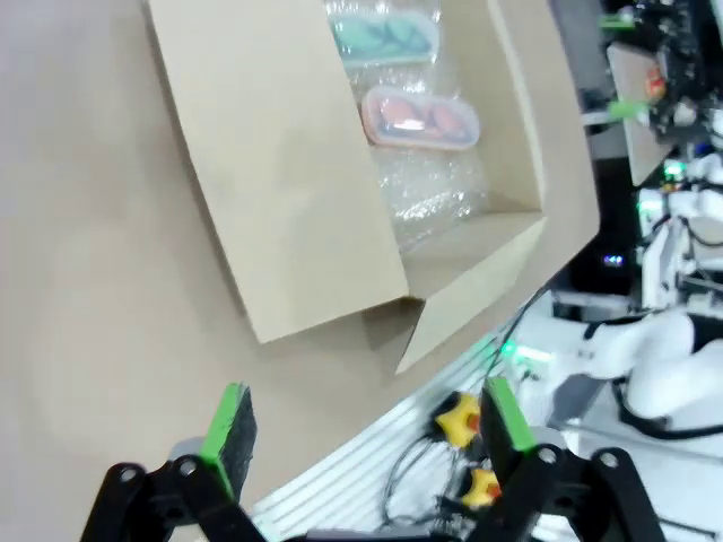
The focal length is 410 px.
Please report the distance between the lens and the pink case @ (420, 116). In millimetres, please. About 433 mm from the camera.
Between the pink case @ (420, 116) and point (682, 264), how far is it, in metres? roughly 2.812 m
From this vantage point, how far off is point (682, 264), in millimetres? The depth is 2221 mm.
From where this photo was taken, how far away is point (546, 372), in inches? Roughly 33.7 in from the viewpoint.
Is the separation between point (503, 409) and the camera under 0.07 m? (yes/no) No
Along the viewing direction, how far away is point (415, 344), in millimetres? The depth is 390 mm.
